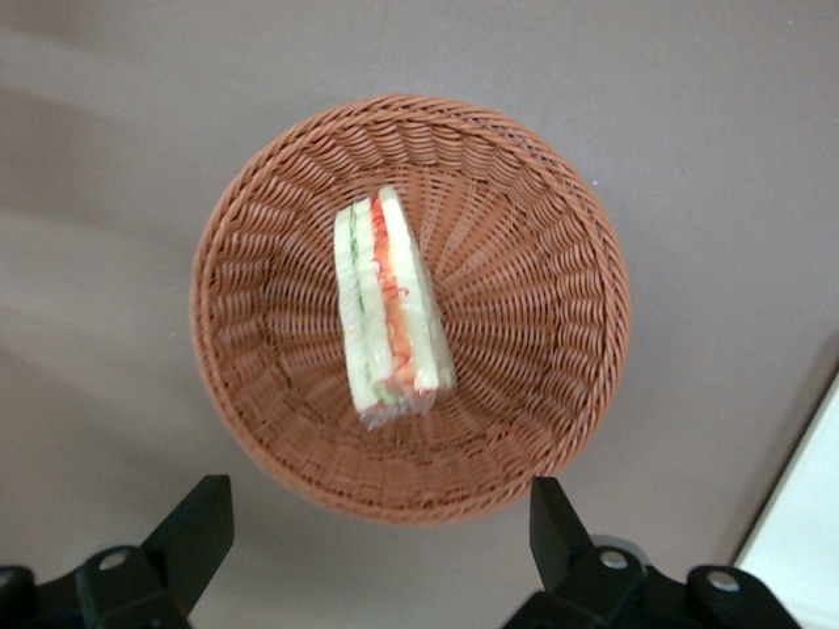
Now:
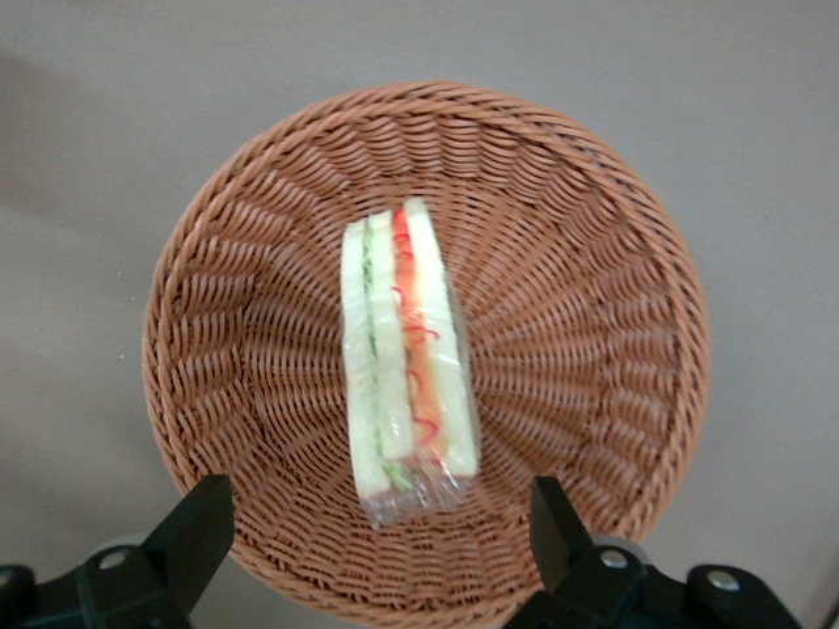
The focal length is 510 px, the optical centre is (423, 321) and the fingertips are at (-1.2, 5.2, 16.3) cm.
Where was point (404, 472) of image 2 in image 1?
[387, 391]
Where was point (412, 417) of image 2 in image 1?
[391, 351]
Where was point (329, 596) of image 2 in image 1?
[352, 503]
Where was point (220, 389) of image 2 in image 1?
[253, 352]
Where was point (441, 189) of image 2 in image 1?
[409, 175]
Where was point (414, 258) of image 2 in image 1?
[388, 235]
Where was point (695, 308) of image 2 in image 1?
[614, 254]
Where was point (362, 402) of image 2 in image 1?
[354, 345]
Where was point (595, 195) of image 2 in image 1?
[527, 171]
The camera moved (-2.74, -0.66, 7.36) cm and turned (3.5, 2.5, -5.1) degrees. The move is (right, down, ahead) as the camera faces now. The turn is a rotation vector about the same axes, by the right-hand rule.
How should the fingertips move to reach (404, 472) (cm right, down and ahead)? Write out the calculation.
Match in image 1: (387, 391)
Lens distortion: small
Without the rotation = (387, 391) rotated by (-3.5, -2.5, 5.1) degrees = (357, 419)
Shift in y = 419 - 472 = -53 px
Pixels from centre = 419 - 321 = 98 px
Depth = (focal length * move down - pixels from centre * move ahead) / shift = (510 * (-0.66) - 98 * 7.36) / (-53) = (-336.6 - 721.28) / (-53) = -1057.88 / (-53) = 20.0 cm
Right of the camera = (x - centre x) * depth / focal length = (404 - 423) * 20.0 / 510 = -0.7 cm
Down from the camera = (y - centre y) * depth / focal length = (472 - 321) * 20.0 / 510 = 5.9 cm
Offset = (right, down, depth) - fingertips = (-0.7, 5.9, 20.0) - (-1.2, 5.2, 16.3) = (0.5, 0.7, 3.7) cm
Between the fingers? no
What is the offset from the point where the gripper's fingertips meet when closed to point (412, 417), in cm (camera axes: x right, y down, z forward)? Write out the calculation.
Match in image 1: (391, 351)
Lens distortion: small
Without the rotation = (391, 351) rotated by (-3.5, -2.5, 5.1) degrees = (364, 379)
Shift in x = 364 - 412 = -48 px
Pixels from centre = 364 - 423 = -59 px
Depth = (focal length * move right - pixels from centre * move ahead) / shift = (510 * (-2.74) - (-59) * 7.36) / (-48) = (-1397.4 - (-434.24)) / (-48) = -963.16 / (-48) = 20.1 cm
Right of the camera = (x - centre x) * depth / focal length = (412 - 423) * 20.1 / 510 = -0.4 cm
Down from the camera = (y - centre y) * depth / focal length = (417 - 321) * 20.1 / 510 = 3.8 cm
Offset = (right, down, depth) - fingertips = (-0.4, 3.8, 20.1) - (-1.2, 5.2, 16.3) = (0.8, -1.4, 3.8) cm
Between the fingers? no
